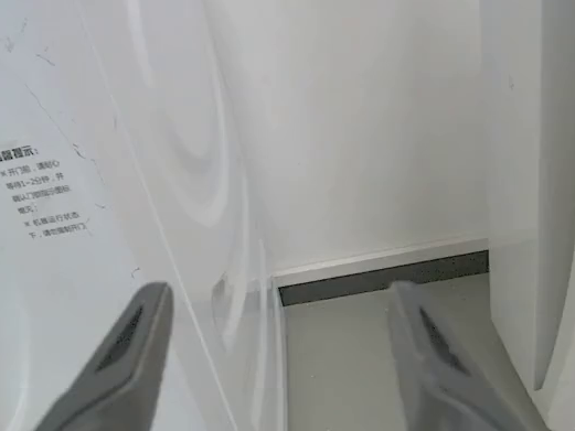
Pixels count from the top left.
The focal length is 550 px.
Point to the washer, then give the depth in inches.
(30, 207), 10.2 in

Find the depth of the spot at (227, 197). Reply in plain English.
Somewhere near 23.0 in.

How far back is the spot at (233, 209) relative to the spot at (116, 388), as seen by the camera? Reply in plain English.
20.4 in more distance.

